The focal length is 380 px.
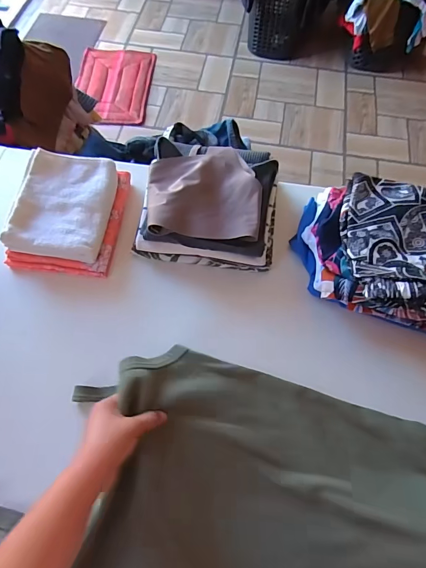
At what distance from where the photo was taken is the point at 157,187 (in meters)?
0.58

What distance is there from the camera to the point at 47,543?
1.028ft

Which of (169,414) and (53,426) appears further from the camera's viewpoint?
(53,426)

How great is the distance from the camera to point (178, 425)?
474 millimetres

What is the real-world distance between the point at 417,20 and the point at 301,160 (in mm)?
810

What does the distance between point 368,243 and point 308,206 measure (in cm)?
15.3

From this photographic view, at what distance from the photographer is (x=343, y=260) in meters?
0.54

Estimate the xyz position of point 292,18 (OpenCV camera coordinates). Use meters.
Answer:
(0.390, -1.306, 1.848)

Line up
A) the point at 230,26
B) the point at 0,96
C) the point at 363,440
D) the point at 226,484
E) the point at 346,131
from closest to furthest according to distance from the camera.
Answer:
1. the point at 226,484
2. the point at 363,440
3. the point at 0,96
4. the point at 346,131
5. the point at 230,26

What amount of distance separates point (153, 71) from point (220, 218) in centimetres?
179.3

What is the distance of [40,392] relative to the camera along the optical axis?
54.9 cm

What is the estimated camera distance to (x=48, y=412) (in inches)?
21.19

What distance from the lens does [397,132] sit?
1.81m

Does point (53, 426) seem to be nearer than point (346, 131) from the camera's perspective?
Yes

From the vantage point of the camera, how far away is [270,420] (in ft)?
1.66

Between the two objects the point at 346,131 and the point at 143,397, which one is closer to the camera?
the point at 143,397

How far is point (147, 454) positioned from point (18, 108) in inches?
33.66

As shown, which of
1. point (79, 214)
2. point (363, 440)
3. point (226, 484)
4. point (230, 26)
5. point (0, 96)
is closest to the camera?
point (226, 484)

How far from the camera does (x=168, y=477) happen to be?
46.9 cm

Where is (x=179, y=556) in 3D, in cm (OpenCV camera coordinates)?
(-3.9, 32.2, 44.3)

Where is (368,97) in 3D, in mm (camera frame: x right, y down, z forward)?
(791, -948, 1910)

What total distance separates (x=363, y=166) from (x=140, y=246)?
1.46 metres

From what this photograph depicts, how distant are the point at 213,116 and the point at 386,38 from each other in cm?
90.3
